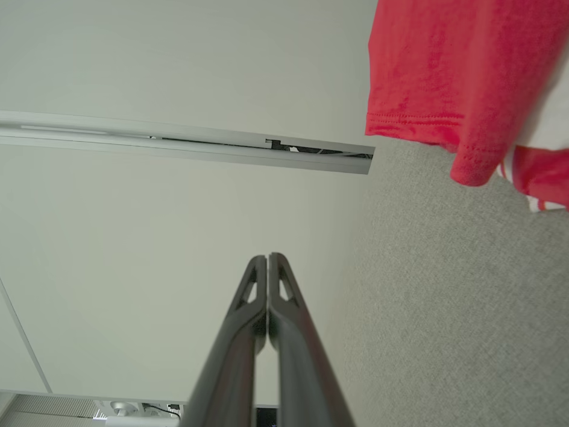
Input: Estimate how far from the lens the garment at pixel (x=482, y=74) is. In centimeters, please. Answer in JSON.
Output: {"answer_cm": 13.5}
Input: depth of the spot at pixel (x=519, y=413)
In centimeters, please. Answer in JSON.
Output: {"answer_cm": 14.5}
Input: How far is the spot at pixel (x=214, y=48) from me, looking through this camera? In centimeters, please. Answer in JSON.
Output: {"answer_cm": 60.1}
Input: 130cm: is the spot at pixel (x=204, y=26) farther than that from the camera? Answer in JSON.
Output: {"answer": false}
